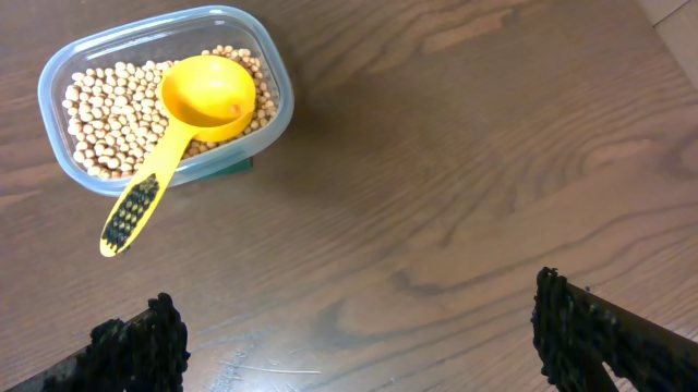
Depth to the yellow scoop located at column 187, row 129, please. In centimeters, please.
23.4
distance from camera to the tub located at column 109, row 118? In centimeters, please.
24.9
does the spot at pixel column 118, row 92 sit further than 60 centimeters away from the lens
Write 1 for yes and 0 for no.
0
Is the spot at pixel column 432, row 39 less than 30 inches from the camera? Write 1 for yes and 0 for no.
1
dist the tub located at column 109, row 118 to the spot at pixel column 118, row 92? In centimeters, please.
2.2
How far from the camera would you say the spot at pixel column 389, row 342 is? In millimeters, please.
293
